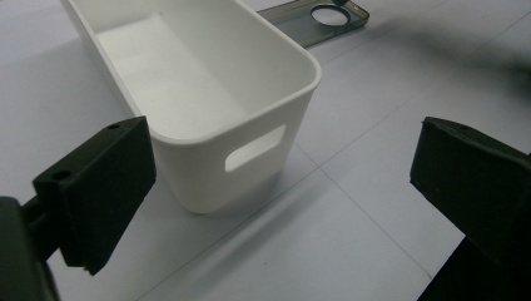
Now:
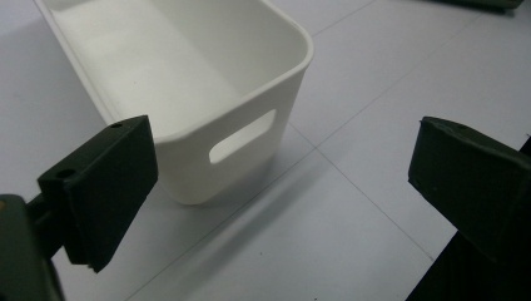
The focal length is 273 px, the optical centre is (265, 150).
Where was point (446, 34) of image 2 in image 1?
[440, 70]
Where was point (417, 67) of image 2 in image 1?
[414, 97]
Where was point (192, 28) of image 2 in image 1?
[209, 54]
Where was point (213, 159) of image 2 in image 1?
[228, 167]
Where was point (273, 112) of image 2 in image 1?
[283, 127]
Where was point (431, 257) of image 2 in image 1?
[429, 275]
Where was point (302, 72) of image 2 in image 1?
[310, 92]
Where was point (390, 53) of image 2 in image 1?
[388, 84]
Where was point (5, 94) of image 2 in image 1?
[34, 106]
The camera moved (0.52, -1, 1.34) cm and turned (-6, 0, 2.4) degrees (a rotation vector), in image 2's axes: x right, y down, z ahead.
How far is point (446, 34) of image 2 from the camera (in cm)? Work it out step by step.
Same point in image 1: (440, 70)
Lens distortion: small
With the camera's turn undone = (440, 70) rotated by (6, 0, -2.4) degrees = (443, 30)
Parallax in y = 30 − 34 = -4 px, too small to triangulate
Depth ≈ 29.2 cm
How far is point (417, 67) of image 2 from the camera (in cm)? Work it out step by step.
Same point in image 1: (414, 97)
Lens distortion: small
With the camera's turn undone = (414, 97) rotated by (6, 0, -2.4) degrees = (415, 60)
Parallax in y = 60 − 67 = -7 px, too small to triangulate
Depth ≈ 26.3 cm
